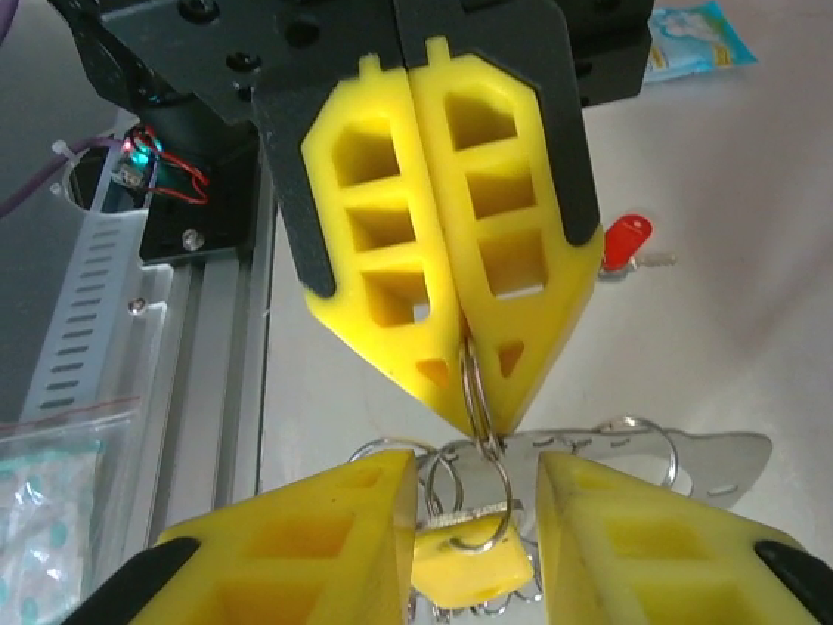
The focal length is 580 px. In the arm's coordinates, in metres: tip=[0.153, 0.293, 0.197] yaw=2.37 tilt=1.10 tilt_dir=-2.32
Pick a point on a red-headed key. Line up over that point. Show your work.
Red-headed key: at (628, 243)
Spot straight below the gripper: (490, 610)
Gap right in the image: about 0.084 m
Gap up in the image: about 0.193 m
Image right, in the arm's axes = (cos(yaw), sin(yaw)) = (cos(2.37), sin(2.37)) = (-0.717, 0.697)
Image up, in the arm's axes = (-sin(yaw), cos(yaw)) = (-0.697, -0.717)
Move = gap right * image right + gap up * image up = 0.084 * (-0.717, 0.697) + 0.193 * (-0.697, -0.717) = (-0.195, -0.080) m
Target = tip + move = (0.153, 0.293) + (-0.195, -0.080) = (-0.042, 0.213) m
Length of the move = sqrt((-0.195)^2 + (-0.080)^2) = 0.211 m
Lined up before the move (within 0.02 m)? 0.211 >= 0.02, so no
